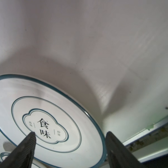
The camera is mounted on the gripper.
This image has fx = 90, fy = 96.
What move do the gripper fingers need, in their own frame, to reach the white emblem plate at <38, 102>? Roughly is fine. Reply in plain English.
39 mm to the left, 13 mm up and 36 mm forward to reach the white emblem plate at <38, 102>.
